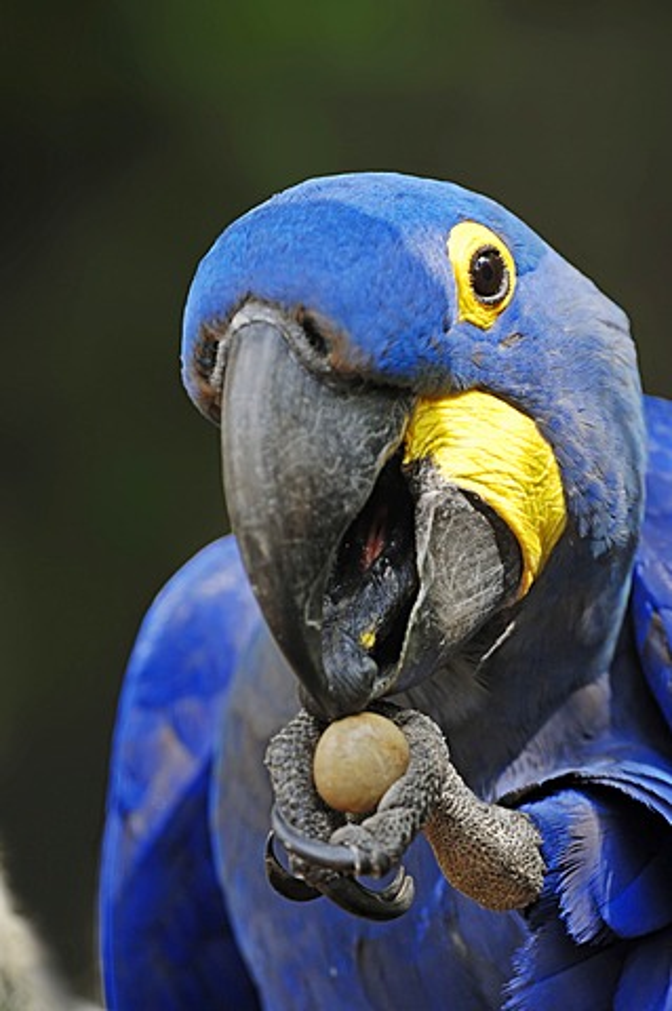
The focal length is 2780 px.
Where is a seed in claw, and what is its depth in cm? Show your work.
Position in the image: (359, 761)
Edge pixels: (329, 805), (388, 721)
Span in the image = √((388 − 329)² + (805 − 721)²) = 103 px
True span ≈ 2.4 cm
Depth = focal length × true span / span in the image = 2780 × 2.4 / 103 = 64.8 cm
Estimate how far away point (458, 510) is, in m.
0.686
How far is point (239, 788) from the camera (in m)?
0.860
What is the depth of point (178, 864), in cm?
93.3
